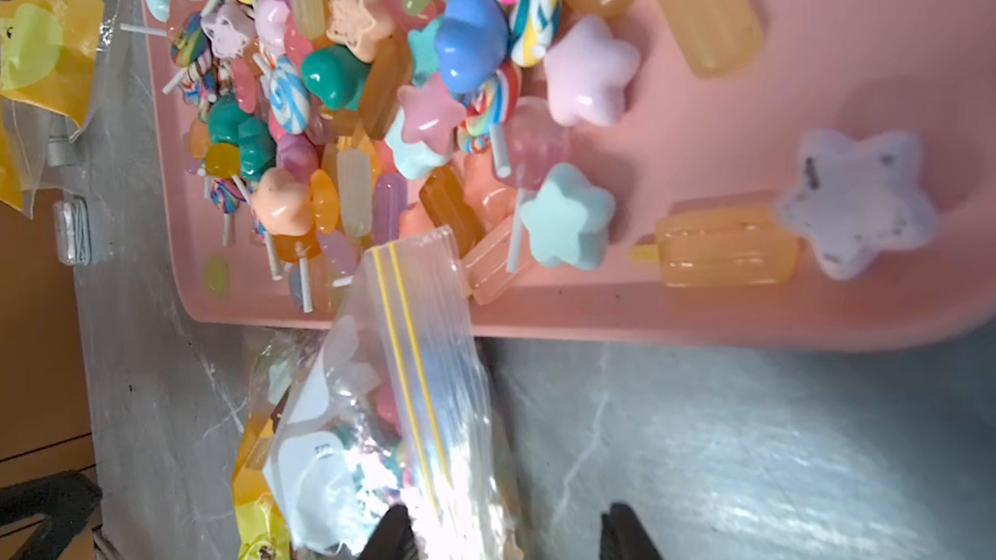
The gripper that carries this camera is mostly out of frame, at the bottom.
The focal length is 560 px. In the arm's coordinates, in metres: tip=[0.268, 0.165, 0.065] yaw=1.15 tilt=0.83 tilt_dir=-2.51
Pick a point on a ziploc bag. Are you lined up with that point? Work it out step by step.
Ziploc bag: pixel (383, 434)
Where the gripper would land if it went straight down: (670, 425)
Offset right in the picture ≈ -0.065 m
Offset up in the picture ≈ -0.012 m
Picture right, in the arm's axes = (cos(yaw), sin(yaw)) = (cos(1.15), sin(1.15)) = (0.408, 0.913)
Picture up, in the arm's axes = (-sin(yaw), cos(yaw)) = (-0.913, 0.408)
Move = offset right × picture right + offset up × picture up = -0.065 × (0.408, 0.913) + (-0.012) × (-0.913, 0.408) = (-0.016, -0.064) m
New position = tip + move = (0.268, 0.165) + (-0.016, -0.064) = (0.252, 0.101) m
Length of the move = √((-0.016)² + (-0.064)²) = 0.066 m
Lined up (within 0.02 m)? 0.066 ≥ 0.02, so no
